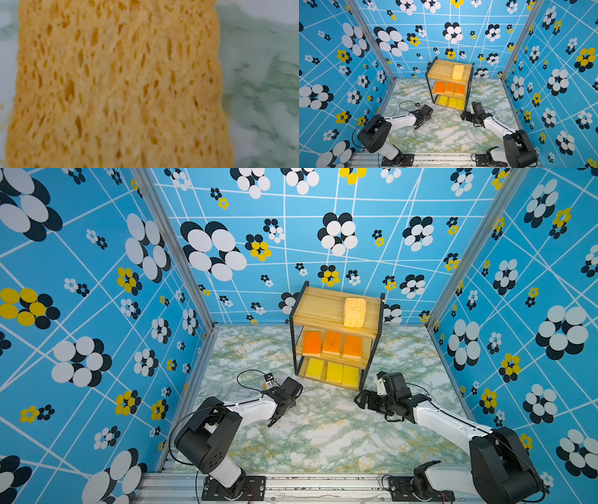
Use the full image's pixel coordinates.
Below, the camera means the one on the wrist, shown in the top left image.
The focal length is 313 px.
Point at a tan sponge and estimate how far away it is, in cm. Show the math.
Pixel: (121, 92)
Opposite edges: (14, 105), (221, 101)
Span in pixels = √((221 - 14)² + (105 - 101)²) = 207 px
Real span ≈ 5.2 cm
Depth = focal length × real span / span in pixels = 313 × 5.2 / 207 = 7.9 cm
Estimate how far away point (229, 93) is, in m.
0.11
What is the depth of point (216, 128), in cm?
7.8
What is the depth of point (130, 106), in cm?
7.8
